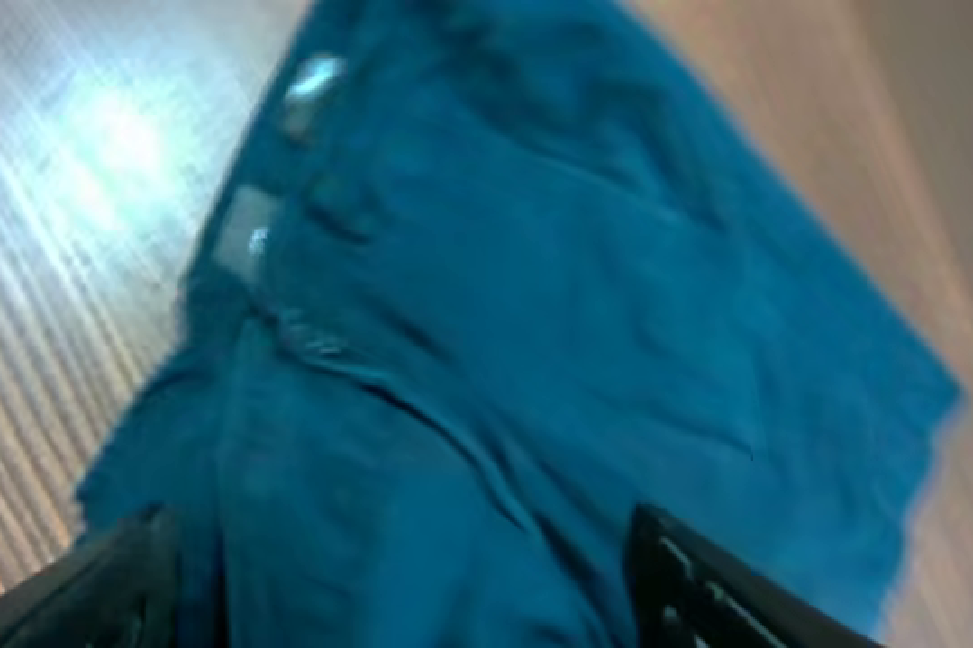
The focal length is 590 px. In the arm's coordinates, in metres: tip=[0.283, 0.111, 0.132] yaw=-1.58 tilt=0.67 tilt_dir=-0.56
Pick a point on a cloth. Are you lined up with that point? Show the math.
Cloth: pixel (552, 330)
Going straight down, the gripper lands at: (260, 443)
Gap right in the picture ≈ 0.141 m
Gap up in the picture ≈ 0.050 m
Picture right, in the arm's axes = (cos(yaw), sin(yaw)) = (cos(-1.58), sin(-1.58)) = (-0.009, -1.000)
Picture up, in the arm's axes = (-sin(yaw), cos(yaw)) = (1.000, -0.009)
Move = gap right * picture right + gap up * picture up = 0.141 * (-0.009, -1.000) + 0.050 * (1.000, -0.009) = (0.049, -0.141) m
Target = tip + move = (0.283, 0.111) + (0.049, -0.141) = (0.332, -0.030) m
Distance to move = sqrt(0.049^2 + (-0.141)^2) = 0.149 m
Lined up (within 0.02 m)? 0.149 >= 0.02, so no
